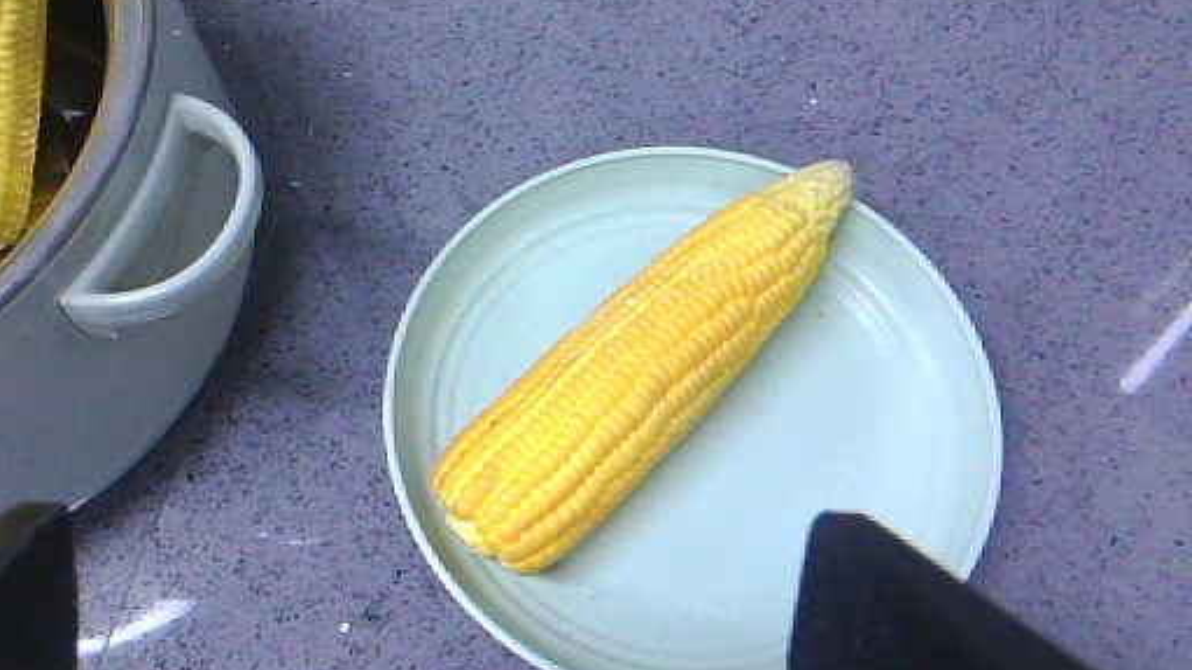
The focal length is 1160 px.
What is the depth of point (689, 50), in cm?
47.9
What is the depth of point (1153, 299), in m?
0.414
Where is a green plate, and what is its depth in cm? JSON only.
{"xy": [868, 409], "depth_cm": 39.0}
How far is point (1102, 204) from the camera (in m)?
0.433
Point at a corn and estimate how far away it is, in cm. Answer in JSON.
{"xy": [563, 447], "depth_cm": 35.3}
